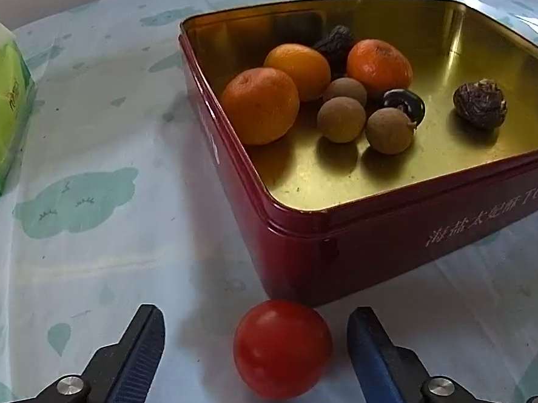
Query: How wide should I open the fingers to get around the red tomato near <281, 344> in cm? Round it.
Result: Approximately 3 centimetres
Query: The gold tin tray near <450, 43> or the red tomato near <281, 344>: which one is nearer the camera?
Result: The red tomato
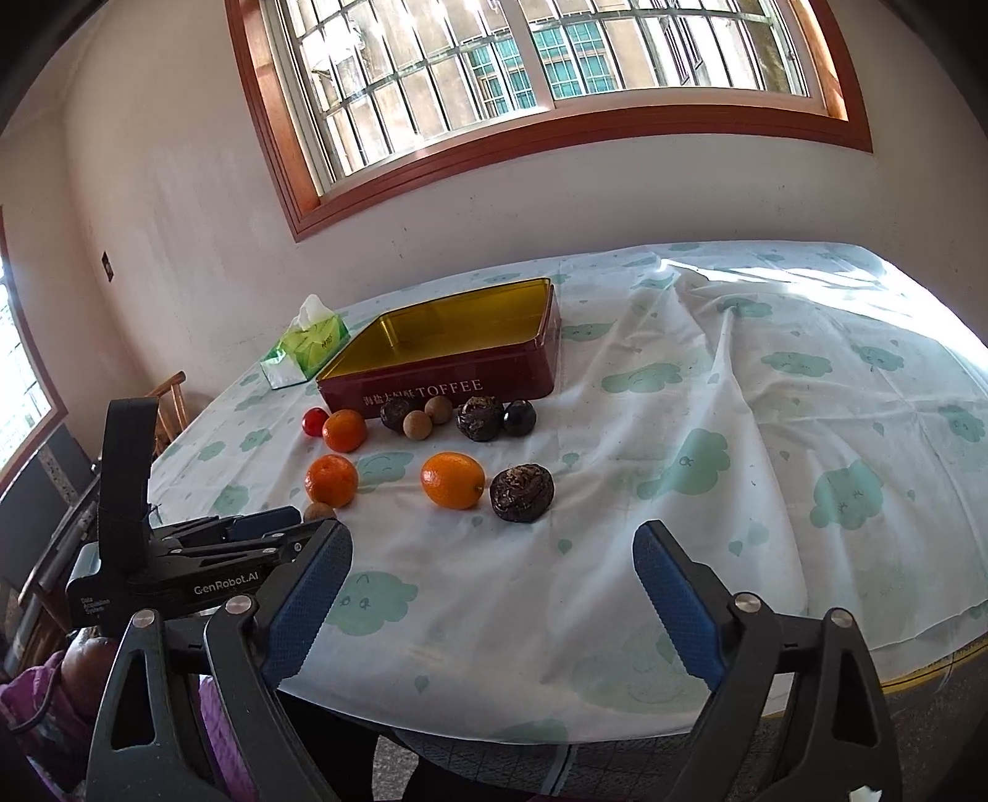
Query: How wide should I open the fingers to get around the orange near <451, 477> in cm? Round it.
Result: Approximately 4 centimetres
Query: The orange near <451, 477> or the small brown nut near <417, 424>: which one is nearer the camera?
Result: The orange
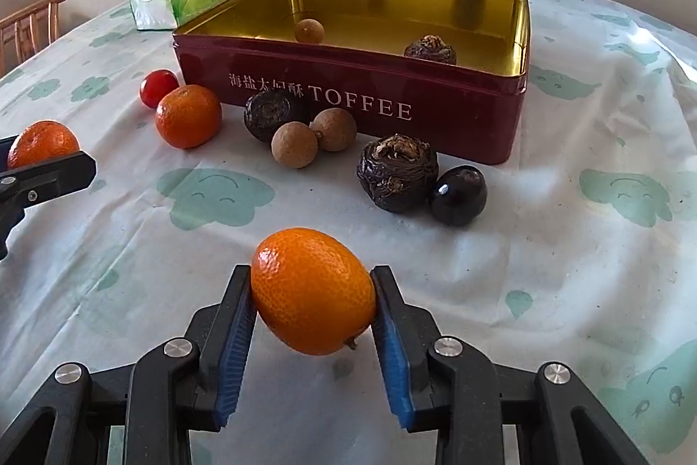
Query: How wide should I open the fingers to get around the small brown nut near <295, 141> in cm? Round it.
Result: Approximately 2 centimetres
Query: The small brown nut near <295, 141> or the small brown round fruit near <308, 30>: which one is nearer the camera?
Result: The small brown nut
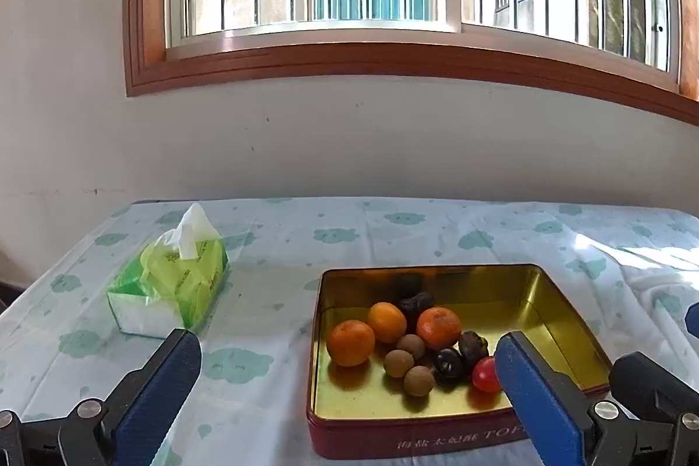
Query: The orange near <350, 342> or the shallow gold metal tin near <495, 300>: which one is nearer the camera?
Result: The orange
